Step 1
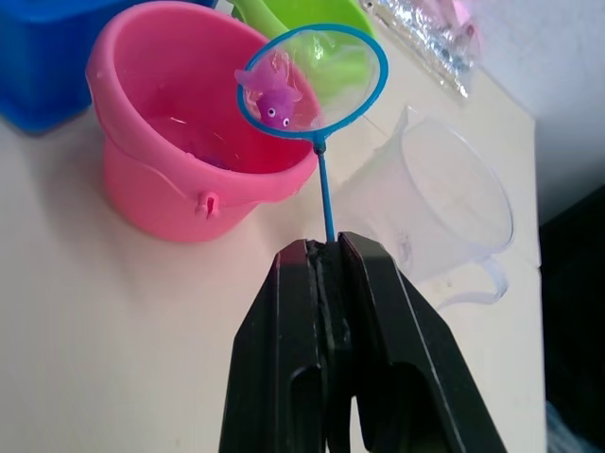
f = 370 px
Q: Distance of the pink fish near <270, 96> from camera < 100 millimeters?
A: Nope.
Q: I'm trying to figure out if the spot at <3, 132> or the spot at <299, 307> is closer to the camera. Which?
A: The spot at <299, 307>.
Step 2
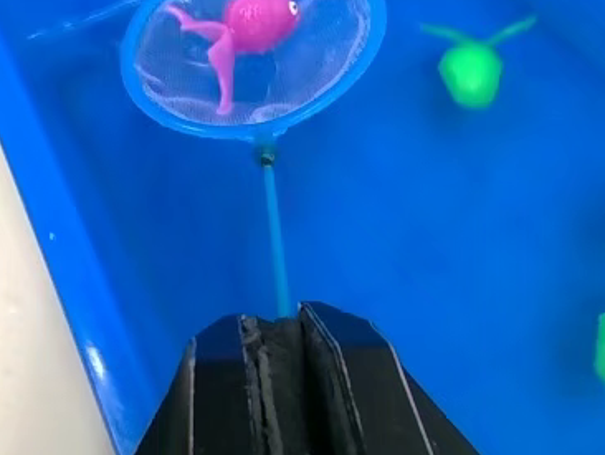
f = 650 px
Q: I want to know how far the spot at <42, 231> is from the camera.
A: 154 millimeters.
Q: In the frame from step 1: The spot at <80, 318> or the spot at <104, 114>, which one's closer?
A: The spot at <104, 114>.
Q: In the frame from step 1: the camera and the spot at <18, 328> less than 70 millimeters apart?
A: Nope.
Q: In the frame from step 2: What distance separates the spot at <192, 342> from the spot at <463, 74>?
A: 160 millimeters.
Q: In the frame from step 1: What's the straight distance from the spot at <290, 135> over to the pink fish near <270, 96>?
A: 23 millimeters.
